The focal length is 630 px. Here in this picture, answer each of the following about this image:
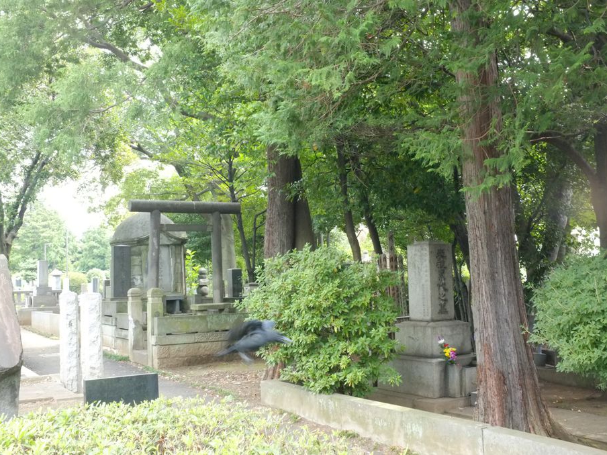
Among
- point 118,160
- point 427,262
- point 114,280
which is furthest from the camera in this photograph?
point 118,160

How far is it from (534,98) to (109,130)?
16.9 meters

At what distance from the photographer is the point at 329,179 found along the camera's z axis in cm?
1395

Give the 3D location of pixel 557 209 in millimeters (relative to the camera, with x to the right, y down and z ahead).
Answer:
(5508, -386, 13759)

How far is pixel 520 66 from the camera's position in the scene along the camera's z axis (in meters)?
6.84

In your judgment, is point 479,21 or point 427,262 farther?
point 427,262

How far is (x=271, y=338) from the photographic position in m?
8.71

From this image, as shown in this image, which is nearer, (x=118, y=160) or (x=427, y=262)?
(x=427, y=262)

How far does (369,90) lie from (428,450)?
19.4 feet

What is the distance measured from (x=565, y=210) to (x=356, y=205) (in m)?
4.64

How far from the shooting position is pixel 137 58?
61.2ft

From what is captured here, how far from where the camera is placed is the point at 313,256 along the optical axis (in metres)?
8.82

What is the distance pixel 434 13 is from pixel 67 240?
71.9 metres

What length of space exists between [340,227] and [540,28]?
39.5 feet

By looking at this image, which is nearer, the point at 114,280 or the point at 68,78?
the point at 68,78

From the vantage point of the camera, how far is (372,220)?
14156 millimetres

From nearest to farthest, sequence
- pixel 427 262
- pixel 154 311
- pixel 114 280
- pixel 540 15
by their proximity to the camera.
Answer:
pixel 540 15 < pixel 427 262 < pixel 154 311 < pixel 114 280

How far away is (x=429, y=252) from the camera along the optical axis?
10.3 meters

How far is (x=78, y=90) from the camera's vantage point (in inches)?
622

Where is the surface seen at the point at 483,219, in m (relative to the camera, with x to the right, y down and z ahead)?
(2.07, -0.10, 7.30)

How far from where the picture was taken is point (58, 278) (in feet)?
113

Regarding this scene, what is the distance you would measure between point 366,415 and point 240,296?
35.6 feet

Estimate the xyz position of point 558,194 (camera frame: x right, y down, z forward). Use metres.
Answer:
(5.51, -0.70, 13.70)
